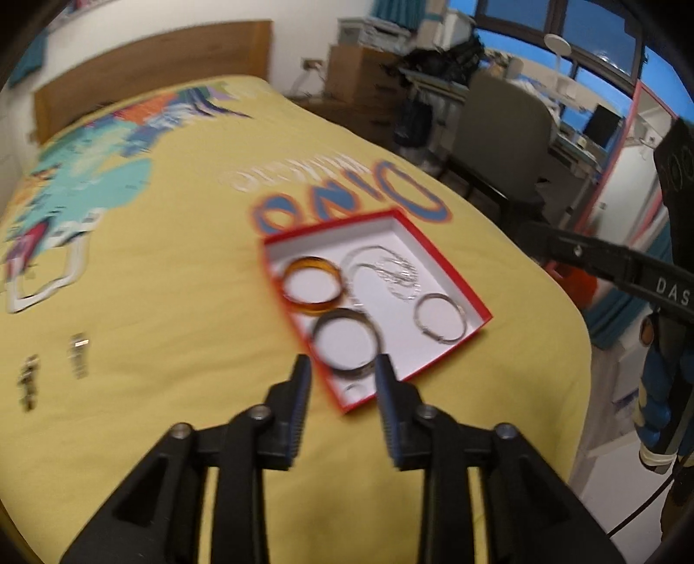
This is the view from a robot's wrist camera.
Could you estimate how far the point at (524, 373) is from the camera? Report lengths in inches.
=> It's 10.4 in away.
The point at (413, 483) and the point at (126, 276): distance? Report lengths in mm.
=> Estimated: 397 mm.
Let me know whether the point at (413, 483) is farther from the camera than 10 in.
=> No
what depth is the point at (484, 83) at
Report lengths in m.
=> That's 0.664 m.
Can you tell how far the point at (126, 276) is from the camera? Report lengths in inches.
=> Somewhere near 10.3 in.
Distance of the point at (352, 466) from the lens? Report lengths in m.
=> That's 0.190 m.
